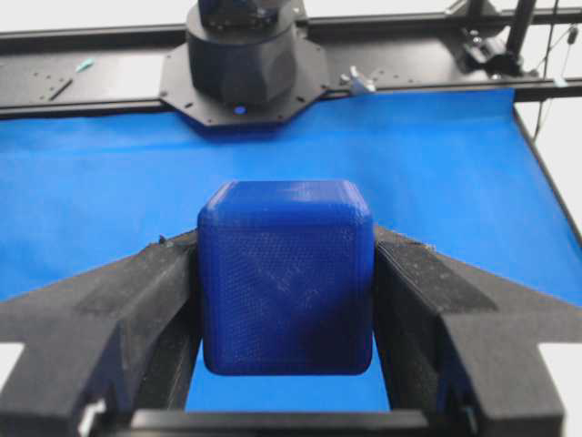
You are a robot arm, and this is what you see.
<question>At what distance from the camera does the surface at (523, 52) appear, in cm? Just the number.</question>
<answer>75.7</answer>
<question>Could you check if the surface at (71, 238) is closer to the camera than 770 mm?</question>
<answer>Yes.</answer>
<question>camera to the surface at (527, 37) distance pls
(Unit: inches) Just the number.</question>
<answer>30.7</answer>
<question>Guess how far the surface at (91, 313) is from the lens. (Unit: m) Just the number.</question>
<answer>0.095</answer>
